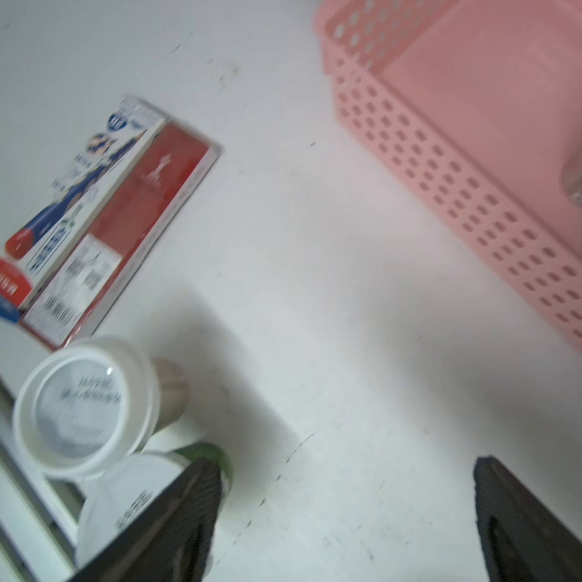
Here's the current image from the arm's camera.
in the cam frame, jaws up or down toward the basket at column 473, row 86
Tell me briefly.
Up, in its own frame.

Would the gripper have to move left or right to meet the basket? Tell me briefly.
Going by the photo, right.

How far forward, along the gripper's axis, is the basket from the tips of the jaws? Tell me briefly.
Roughly 0.277m.

